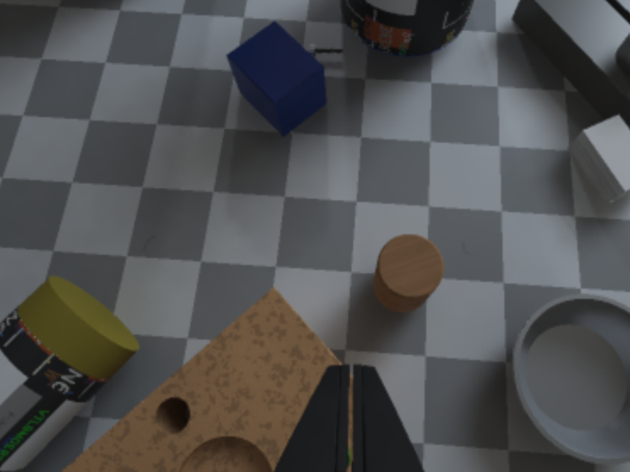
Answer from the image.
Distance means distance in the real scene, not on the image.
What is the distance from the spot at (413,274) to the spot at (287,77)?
11.0 centimetres.

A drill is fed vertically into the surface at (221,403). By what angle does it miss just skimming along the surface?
90 degrees.

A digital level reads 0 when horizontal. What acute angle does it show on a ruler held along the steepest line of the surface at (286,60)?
0 degrees.

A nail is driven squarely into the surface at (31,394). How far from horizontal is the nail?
53 degrees.

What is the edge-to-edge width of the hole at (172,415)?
1.3 centimetres.

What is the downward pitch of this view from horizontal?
72 degrees.

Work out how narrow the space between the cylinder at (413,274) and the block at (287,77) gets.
8.4 centimetres.

